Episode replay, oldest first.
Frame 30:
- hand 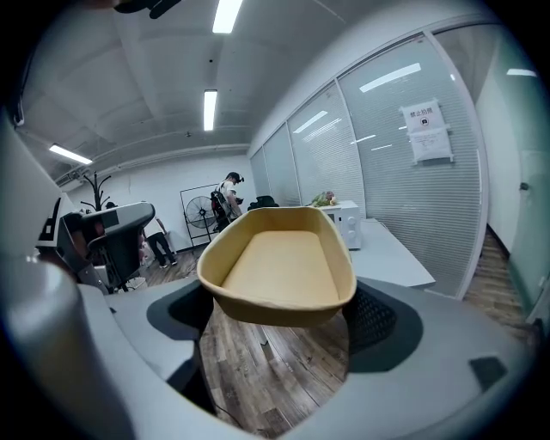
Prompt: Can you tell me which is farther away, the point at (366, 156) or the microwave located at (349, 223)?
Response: The point at (366, 156).

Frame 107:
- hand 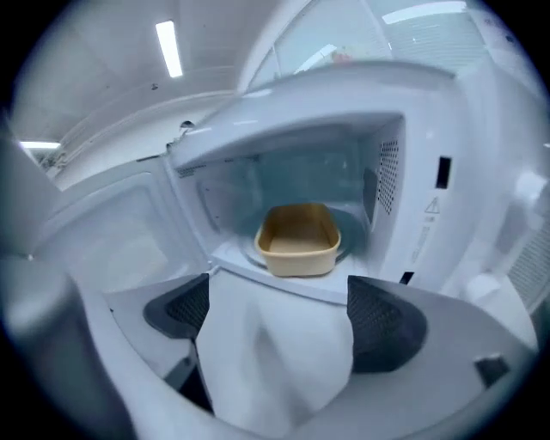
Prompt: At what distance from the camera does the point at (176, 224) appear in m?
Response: 0.21 m.

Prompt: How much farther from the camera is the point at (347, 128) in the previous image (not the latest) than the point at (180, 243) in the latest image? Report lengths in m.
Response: 0.99 m.

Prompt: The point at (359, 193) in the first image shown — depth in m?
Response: 1.34 m.

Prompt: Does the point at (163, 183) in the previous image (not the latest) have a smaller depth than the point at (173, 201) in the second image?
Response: No.

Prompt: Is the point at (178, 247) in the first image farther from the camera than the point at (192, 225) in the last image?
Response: Yes.

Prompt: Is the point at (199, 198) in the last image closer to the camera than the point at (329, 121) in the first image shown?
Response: Yes.

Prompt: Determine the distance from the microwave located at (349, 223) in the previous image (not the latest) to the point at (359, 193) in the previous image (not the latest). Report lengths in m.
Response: 0.90 m.

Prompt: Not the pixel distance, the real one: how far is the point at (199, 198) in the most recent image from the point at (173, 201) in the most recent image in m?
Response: 0.05 m.

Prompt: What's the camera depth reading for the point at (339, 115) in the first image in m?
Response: 1.22 m.

